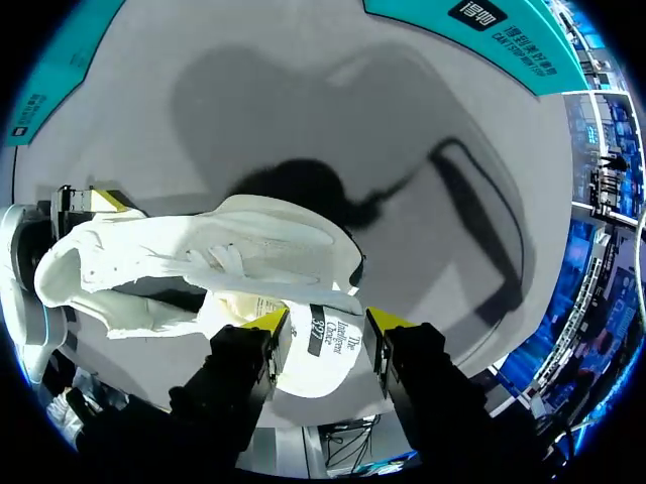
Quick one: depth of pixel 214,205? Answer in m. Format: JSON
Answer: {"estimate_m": 0.167}
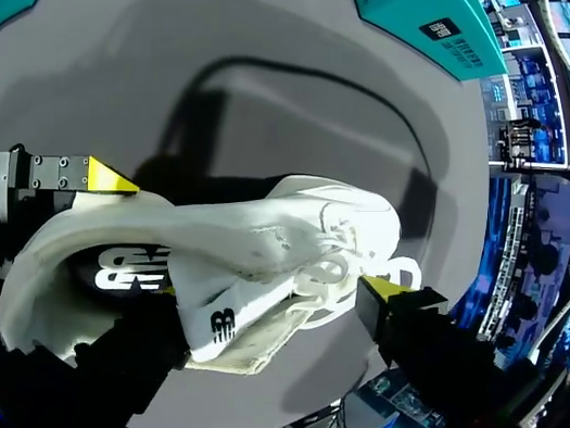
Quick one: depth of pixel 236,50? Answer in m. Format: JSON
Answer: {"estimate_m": 0.157}
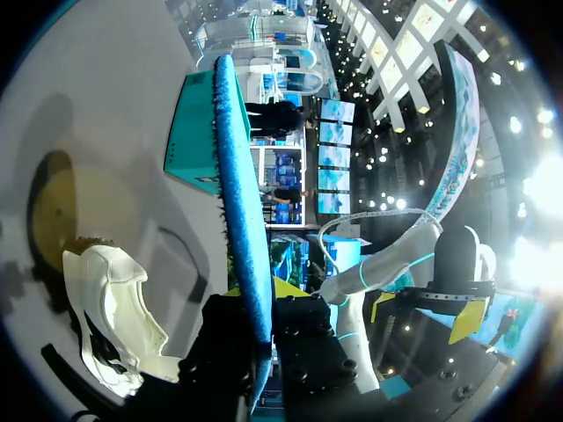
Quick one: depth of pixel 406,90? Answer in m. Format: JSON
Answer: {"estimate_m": 3.433}
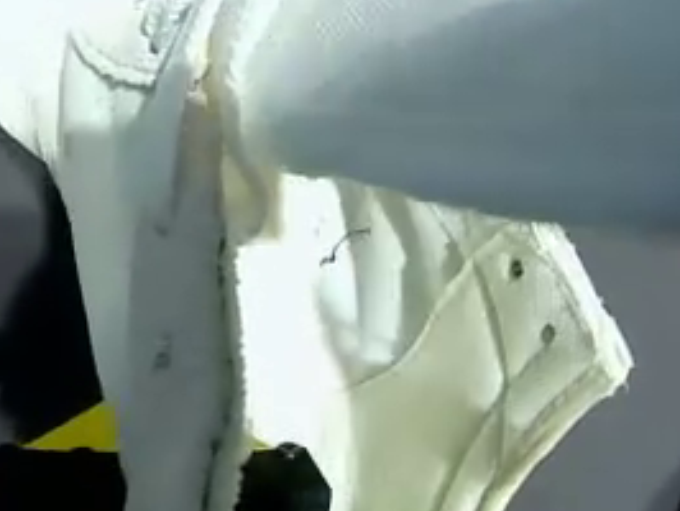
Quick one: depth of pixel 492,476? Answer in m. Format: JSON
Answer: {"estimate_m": 0.194}
